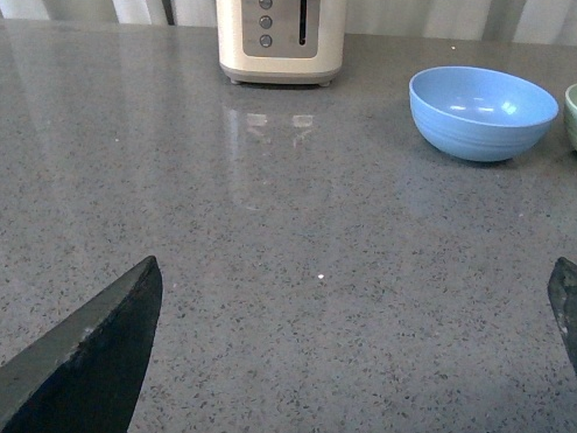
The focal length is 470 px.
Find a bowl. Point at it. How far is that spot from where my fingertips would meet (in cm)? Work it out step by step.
Where the fingertips would meet: at (348, 274), depth ≈ 10.2 cm
Bowl: at (511, 116), depth ≈ 46.4 cm
Forward = object depth − fingertip depth = 46.4 − 10.2 = 36.2 cm
Right of the fingertips ≈ 19.5 cm
Down from the fingertips ≈ -8.1 cm
Distance = √(forward² + right² + down²) = √(36.2² + 19.5² + (-8.1)²) = 41.9 cm
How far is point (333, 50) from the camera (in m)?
0.538
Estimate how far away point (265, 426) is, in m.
0.220
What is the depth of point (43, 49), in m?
0.659
